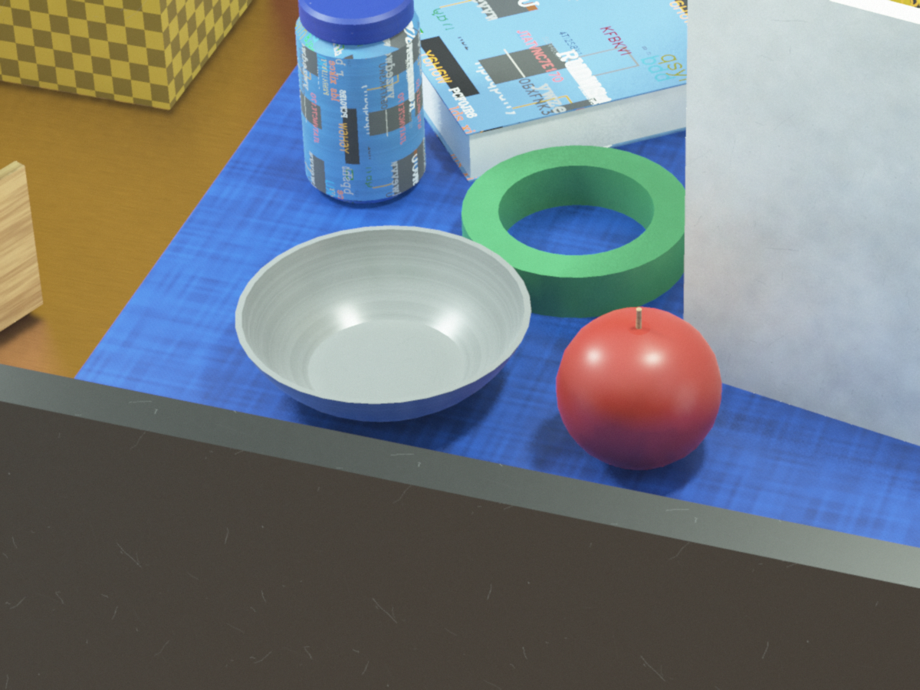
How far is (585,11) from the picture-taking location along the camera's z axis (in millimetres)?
1740

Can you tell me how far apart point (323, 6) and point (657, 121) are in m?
0.198

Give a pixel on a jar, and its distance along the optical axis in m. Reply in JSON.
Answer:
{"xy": [361, 97], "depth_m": 1.612}

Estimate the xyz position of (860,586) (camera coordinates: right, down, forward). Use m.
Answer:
(0.134, 0.081, 1.109)

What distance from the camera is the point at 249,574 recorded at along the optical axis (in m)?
1.206

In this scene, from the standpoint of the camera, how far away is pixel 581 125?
5.500 feet

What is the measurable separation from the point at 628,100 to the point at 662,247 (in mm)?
126

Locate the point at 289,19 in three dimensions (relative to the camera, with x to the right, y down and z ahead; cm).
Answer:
(-17.9, -34.1, 346.2)

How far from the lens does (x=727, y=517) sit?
44.57 inches

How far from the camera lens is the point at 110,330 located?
1.580m

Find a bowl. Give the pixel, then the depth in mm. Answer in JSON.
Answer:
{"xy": [383, 321], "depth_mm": 1572}

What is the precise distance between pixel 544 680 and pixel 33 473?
203 mm

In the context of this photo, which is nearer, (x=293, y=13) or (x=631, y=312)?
(x=631, y=312)

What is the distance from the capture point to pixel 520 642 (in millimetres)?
1179

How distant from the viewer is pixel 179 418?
118.5 centimetres

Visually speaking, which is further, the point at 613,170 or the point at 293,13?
the point at 293,13

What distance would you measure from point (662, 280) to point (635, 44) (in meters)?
0.180

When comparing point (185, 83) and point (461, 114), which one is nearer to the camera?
point (461, 114)

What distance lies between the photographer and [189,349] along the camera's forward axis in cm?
156.6
